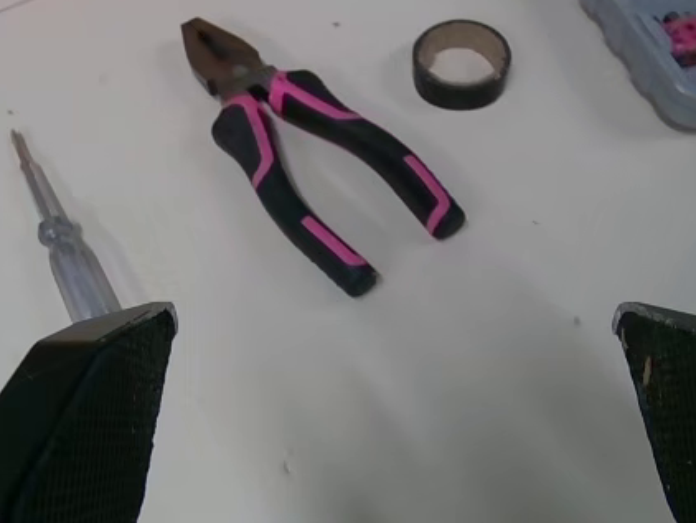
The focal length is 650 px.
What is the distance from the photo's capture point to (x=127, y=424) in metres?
0.08

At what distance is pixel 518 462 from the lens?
0.19 metres

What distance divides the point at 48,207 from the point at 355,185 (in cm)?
12.4

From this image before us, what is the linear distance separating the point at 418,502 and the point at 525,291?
81mm

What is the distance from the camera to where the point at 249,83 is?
27.3 cm

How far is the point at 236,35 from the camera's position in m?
0.32

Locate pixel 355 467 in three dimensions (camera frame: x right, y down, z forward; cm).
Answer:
(0.2, 6.2, 19.5)

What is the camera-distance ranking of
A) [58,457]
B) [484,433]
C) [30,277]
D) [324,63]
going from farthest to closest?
[324,63], [30,277], [484,433], [58,457]

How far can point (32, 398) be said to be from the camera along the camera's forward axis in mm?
65

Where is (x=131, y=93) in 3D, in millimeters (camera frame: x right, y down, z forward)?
(-100, -78, 299)

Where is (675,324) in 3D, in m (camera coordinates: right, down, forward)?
(0.044, 0.008, 0.087)

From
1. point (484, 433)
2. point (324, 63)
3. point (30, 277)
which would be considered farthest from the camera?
point (324, 63)

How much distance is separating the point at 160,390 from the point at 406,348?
129 millimetres

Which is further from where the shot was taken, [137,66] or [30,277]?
[137,66]

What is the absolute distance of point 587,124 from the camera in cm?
26.3

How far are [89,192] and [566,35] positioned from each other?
219mm

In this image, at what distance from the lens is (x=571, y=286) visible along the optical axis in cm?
22.4

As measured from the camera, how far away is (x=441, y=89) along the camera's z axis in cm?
26.7

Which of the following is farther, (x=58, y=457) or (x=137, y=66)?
(x=137, y=66)

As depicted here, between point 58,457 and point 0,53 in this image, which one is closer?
point 58,457

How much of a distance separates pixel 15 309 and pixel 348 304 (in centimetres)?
12.5

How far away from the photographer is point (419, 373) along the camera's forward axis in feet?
0.69

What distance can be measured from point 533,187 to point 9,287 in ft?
0.67
